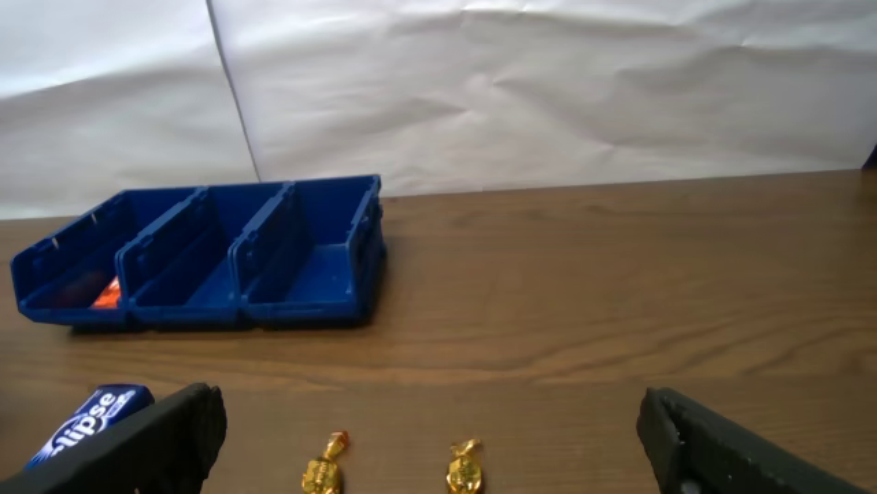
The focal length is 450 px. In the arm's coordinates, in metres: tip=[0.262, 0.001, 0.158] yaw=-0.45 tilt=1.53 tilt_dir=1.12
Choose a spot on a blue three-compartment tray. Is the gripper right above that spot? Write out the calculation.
Blue three-compartment tray: at (254, 253)
Going straight down, the gripper lands: below the picture
Offset right in the picture ≈ -0.170 m
Offset up in the picture ≈ 0.255 m
Picture right, in the arm's axes = (cos(yaw), sin(yaw)) = (cos(-0.45), sin(-0.45)) = (0.900, -0.435)
Picture up, in the arm's axes = (-sin(yaw), cos(yaw)) = (0.435, 0.900)
Move = offset right × picture right + offset up × picture up = -0.170 × (0.900, -0.435) + 0.255 × (0.435, 0.900) = (-0.042, 0.303) m
New position = tip + move = (0.262, 0.001) + (-0.042, 0.303) = (0.220, 0.304) m
Distance to move = √((-0.042)² + 0.303²) = 0.306 m
Lined up (within 0.02 m)? 0.306 ≥ 0.02, so no
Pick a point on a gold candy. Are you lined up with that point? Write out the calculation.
Gold candy: at (318, 472)
Going straight down, the gripper lands: below the picture
Offset right in the picture ≈ -0.087 m
Offset up in the picture ≈ 0.091 m
Picture right, in the arm's axes = (cos(yaw), sin(yaw)) = (cos(-0.45), sin(-0.45)) = (0.900, -0.435)
Picture up, in the arm's axes = (-sin(yaw), cos(yaw)) = (0.435, 0.900)
Move = offset right × picture right + offset up × picture up = -0.087 × (0.900, -0.435) + 0.091 × (0.435, 0.900) = (-0.039, 0.120) m
New position = tip + move = (0.262, 0.001) + (-0.039, 0.120) = (0.223, 0.121) m
Distance to move = √((-0.039)² + 0.120²) = 0.126 m
Lined up (within 0.02 m)? 0.126 ≥ 0.02, so no
